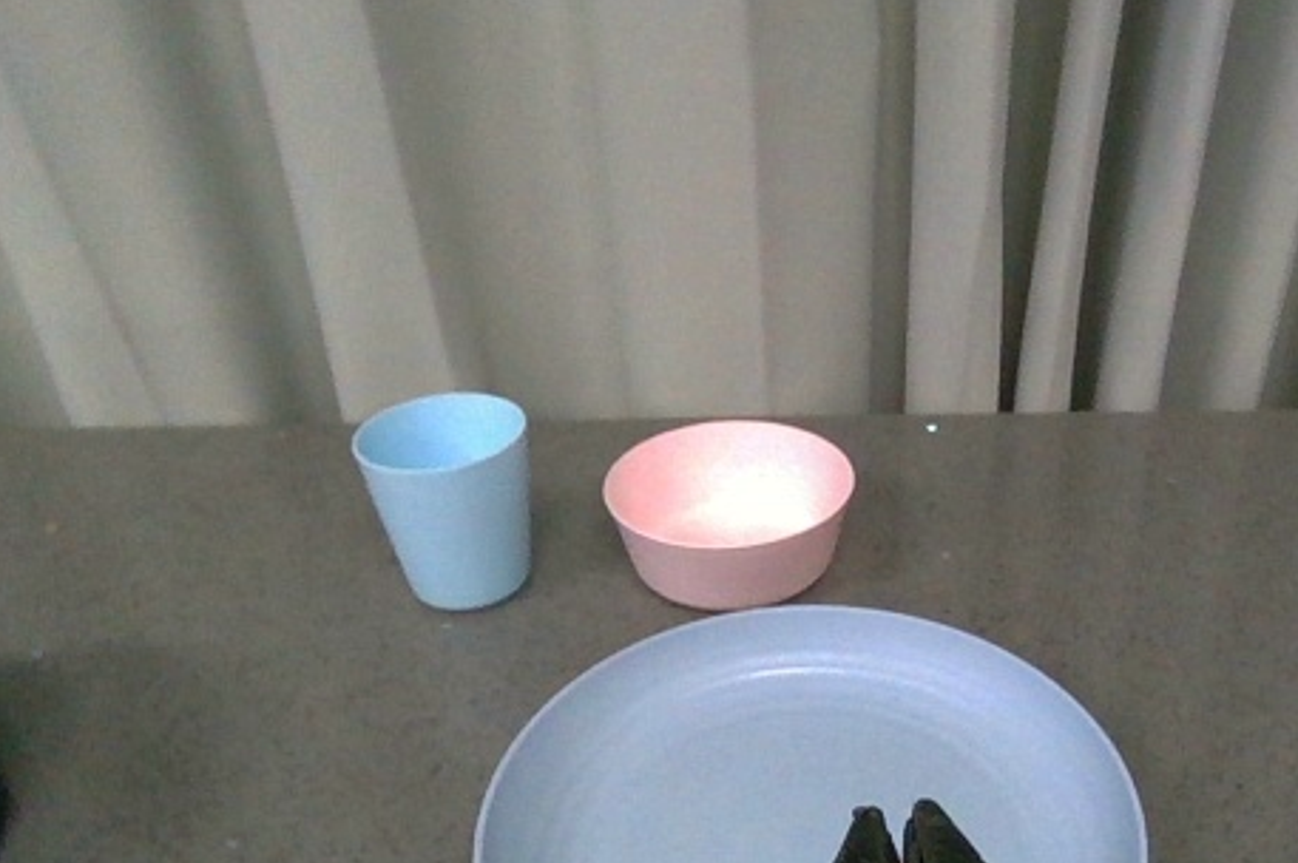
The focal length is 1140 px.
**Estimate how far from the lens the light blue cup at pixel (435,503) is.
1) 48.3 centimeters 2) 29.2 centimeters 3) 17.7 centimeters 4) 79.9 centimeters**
1

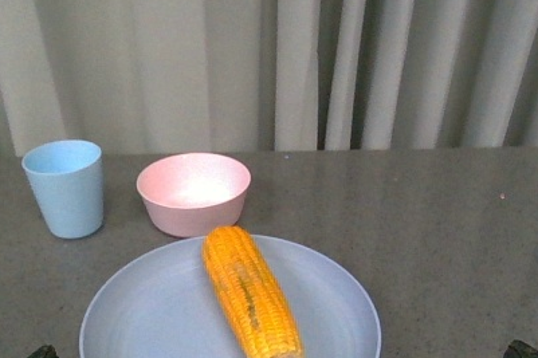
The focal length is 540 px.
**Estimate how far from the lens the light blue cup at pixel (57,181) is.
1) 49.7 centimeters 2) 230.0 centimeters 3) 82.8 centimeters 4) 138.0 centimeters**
1

